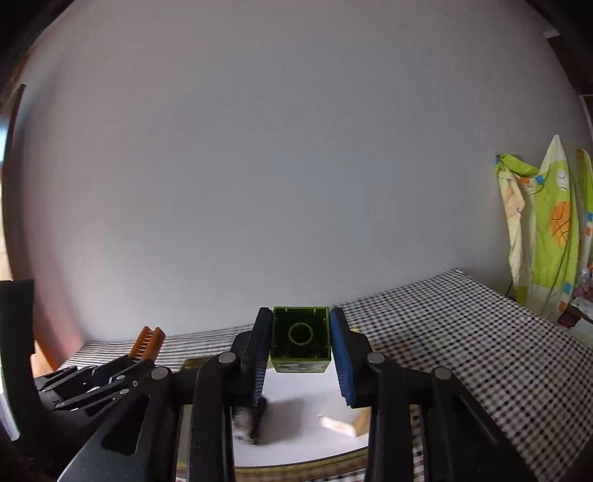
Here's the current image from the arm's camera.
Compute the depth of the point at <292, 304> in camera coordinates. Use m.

0.494 m

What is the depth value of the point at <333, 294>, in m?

0.494 m

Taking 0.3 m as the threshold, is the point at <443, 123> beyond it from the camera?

yep

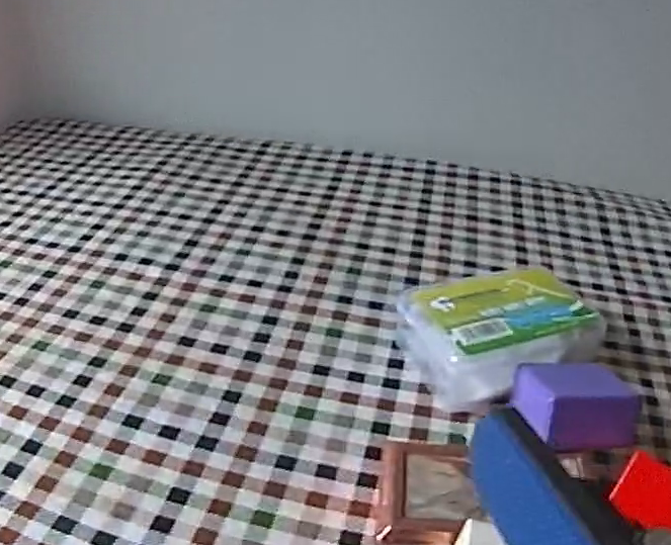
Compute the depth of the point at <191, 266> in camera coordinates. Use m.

0.300 m

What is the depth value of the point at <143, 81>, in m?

0.431 m

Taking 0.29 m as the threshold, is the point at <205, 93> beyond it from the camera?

yep

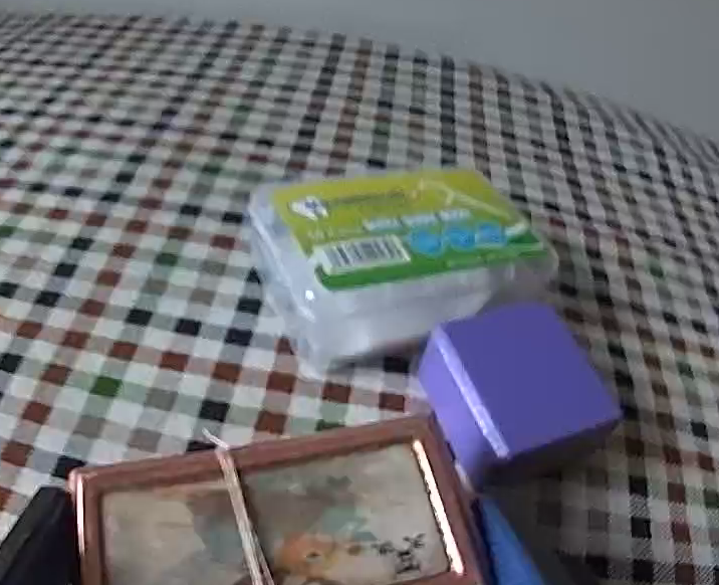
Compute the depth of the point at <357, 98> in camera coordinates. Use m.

0.279 m

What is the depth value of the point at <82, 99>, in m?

0.247 m

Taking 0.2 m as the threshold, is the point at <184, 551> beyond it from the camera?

nope

